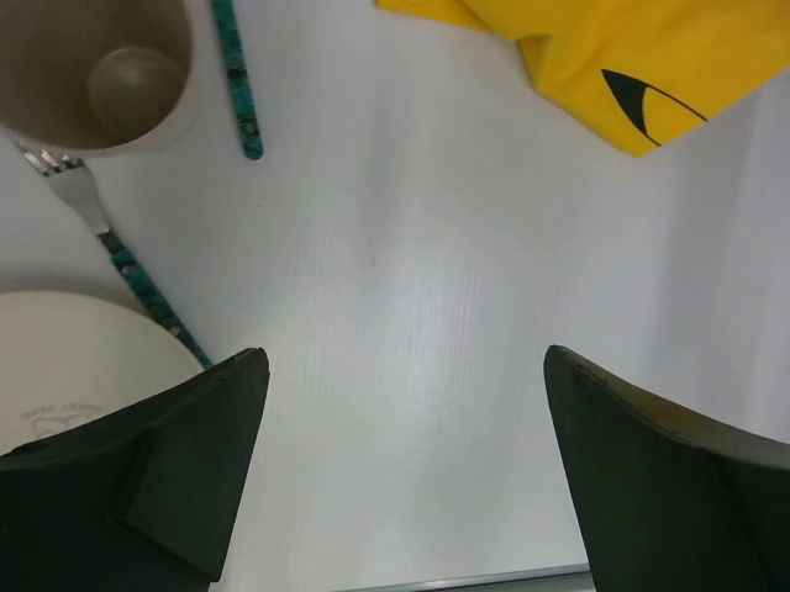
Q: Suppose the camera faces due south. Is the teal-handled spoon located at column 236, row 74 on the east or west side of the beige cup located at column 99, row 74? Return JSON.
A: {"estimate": "west"}
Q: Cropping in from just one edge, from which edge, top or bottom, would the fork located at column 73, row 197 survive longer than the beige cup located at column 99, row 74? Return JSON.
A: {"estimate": "top"}
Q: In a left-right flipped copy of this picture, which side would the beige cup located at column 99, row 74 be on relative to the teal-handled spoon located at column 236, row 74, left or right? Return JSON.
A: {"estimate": "right"}
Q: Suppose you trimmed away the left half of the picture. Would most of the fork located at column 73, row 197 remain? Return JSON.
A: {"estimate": "no"}
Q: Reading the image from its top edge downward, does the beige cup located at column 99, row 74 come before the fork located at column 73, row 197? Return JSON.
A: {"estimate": "yes"}
